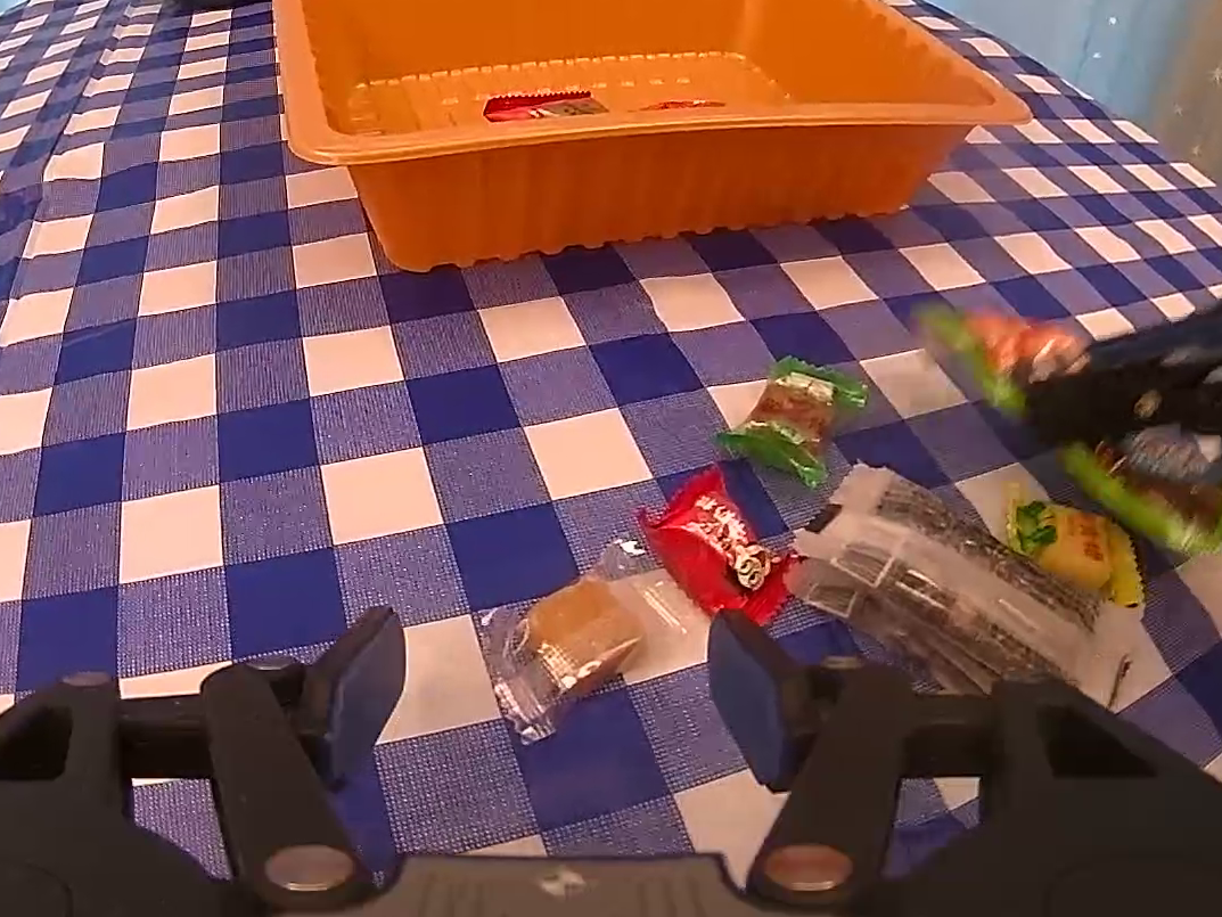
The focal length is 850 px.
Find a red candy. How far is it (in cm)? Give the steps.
Pixel: (705, 542)
Edges: (681, 585), (751, 526)
Span in the image = √((751 - 681)² + (585 - 526)²) = 92 px
True span ≈ 2.1 cm
Distance = focal length · true span / span in the image = 850 · 2.1 / 92 = 19.4 cm
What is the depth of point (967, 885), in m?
0.05
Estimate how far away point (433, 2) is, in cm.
37.5
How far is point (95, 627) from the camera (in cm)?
18.0
